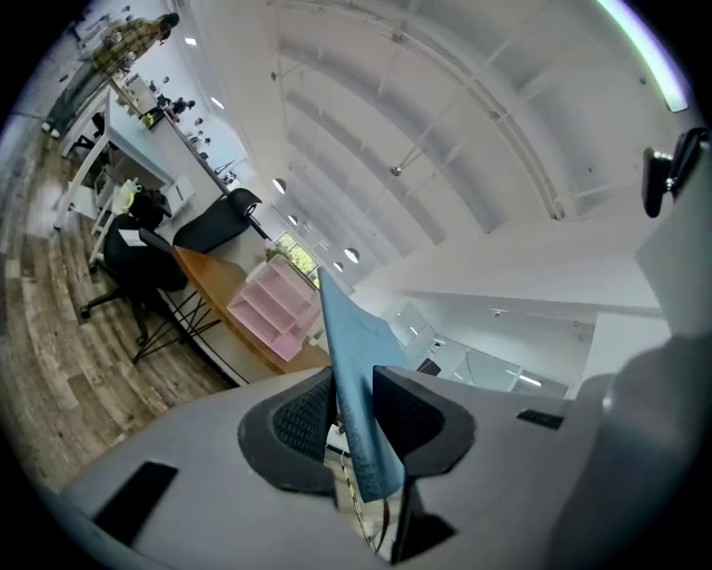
### If I'm looking through this camera, how far away is the spot at (504, 297)?
1.37 m

### If I'm looking through this camera, how far away is the spot at (477, 222)?
2.30 m

### Depth reading at the spot at (395, 314)?
4.02 m

### What is the distance between the camera and the spot at (269, 138)?
3.69 m

### At what distance from the camera does the spot at (443, 180) appear?
2.26 m

### How far is the spot at (408, 325) from where the picture was taken?
4.13 m

